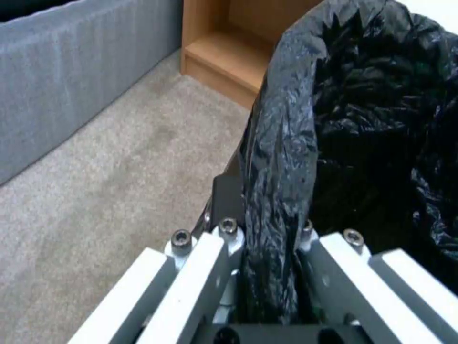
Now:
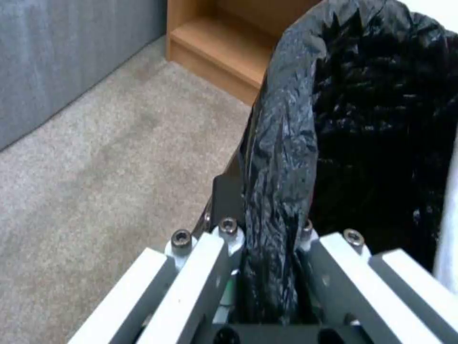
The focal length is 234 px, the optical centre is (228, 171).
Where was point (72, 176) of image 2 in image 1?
[97, 186]
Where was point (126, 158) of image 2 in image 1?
[146, 169]
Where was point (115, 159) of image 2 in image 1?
[136, 170]
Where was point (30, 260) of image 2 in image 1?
[62, 264]
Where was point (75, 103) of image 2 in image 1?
[97, 117]
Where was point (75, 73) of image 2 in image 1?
[98, 89]
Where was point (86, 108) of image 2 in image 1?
[107, 122]
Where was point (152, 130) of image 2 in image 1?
[170, 141]
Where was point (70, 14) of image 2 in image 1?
[96, 35]
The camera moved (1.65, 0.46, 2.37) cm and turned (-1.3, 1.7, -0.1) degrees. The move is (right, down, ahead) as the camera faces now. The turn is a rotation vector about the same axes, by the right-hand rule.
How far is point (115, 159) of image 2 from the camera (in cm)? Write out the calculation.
In image 1: (136, 170)
Lens distortion: small
Without the rotation = (136, 170) rotated by (1.3, -1.7, 0.1) degrees = (128, 164)
Parallax in x = 128 - 115 = 13 px
Pixels from centre = 128 - 228 = -100 px
Depth = (focal length × move right - pixels from centre × move ahead) / parallax = (234 × 1.65 - (-100) × 2.37) / 13 = (386.1 - (-237)) / 13 = 623.1 / 13 = 47.9 cm
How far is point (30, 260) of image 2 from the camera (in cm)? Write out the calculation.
In image 1: (62, 264)
Lens distortion: small, but non-square pixels can throw off triangulation
Depth ≈ 34.1 cm
